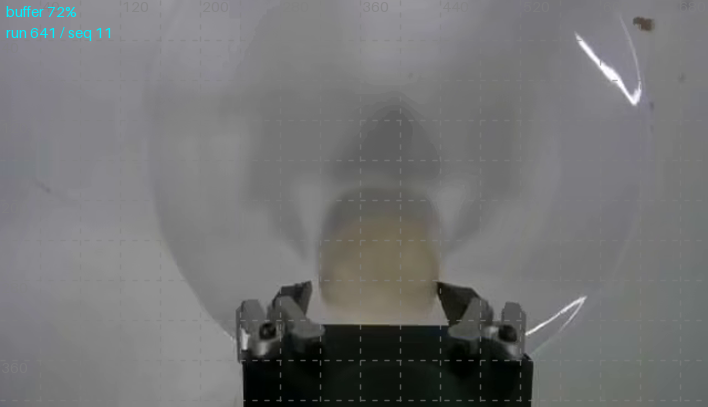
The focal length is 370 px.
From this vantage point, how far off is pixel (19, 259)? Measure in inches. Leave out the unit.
10

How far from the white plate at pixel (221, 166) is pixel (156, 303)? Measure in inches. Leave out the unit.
4

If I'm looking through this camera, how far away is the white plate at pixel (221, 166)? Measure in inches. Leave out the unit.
9

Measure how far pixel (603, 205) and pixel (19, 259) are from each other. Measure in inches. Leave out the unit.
16

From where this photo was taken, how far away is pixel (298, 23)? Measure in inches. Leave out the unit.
9

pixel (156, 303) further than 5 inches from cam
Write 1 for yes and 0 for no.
1

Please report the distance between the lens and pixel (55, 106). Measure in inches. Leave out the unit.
9

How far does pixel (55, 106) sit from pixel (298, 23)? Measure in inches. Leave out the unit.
7

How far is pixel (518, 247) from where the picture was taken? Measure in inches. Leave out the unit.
10

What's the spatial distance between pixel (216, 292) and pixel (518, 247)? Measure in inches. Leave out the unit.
8

